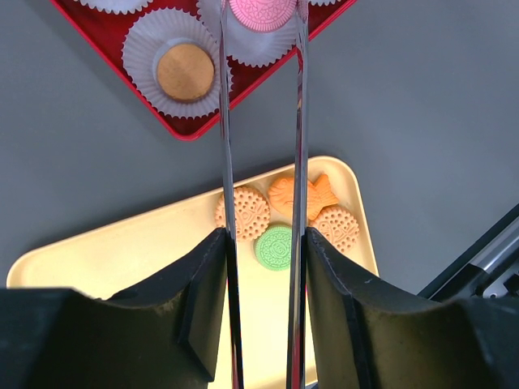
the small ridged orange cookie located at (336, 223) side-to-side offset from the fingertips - right 6.4 cm
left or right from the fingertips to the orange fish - right
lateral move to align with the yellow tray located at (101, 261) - left 14.4 cm
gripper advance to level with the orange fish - 9.7 cm
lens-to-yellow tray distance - 27.6 cm
